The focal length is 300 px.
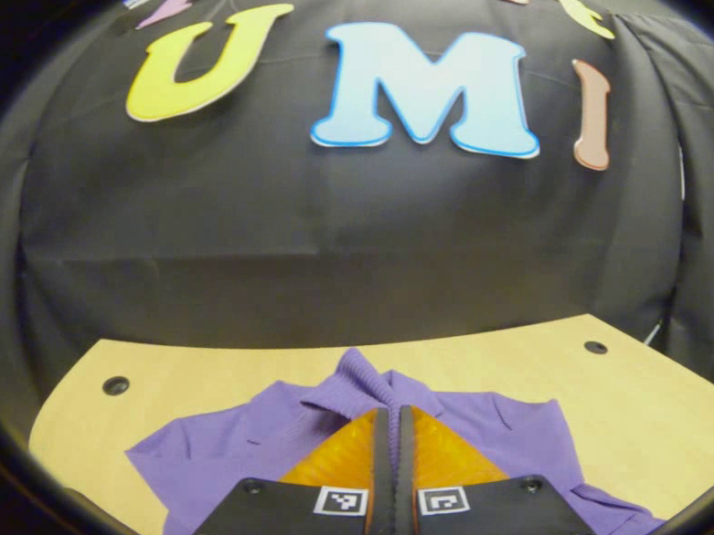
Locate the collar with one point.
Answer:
[357,372]

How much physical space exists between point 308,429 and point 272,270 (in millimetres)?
285

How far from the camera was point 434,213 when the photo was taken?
1.474ft

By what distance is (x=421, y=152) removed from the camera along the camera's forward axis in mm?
412

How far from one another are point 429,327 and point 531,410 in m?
0.28

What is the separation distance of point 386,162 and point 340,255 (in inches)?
7.11

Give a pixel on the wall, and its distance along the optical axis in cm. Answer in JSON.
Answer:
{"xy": [320, 240], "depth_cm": 45.5}

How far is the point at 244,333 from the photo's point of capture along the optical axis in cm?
50.1

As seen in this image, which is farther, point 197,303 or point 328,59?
point 197,303

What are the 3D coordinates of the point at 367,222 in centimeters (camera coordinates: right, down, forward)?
(1.6, -8.0, 44.9)

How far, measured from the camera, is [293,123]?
1.316 ft

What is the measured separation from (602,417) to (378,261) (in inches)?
17.33

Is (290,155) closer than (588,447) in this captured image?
No

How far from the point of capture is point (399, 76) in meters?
0.37

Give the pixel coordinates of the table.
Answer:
(668, 414)

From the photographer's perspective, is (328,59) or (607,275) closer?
(328,59)

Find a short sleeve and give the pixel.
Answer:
(183,464)

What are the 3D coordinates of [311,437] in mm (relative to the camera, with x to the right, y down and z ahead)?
(-56, 207, 264)

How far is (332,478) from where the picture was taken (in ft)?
0.24

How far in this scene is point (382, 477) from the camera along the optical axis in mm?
74

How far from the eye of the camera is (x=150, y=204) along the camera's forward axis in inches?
16.52
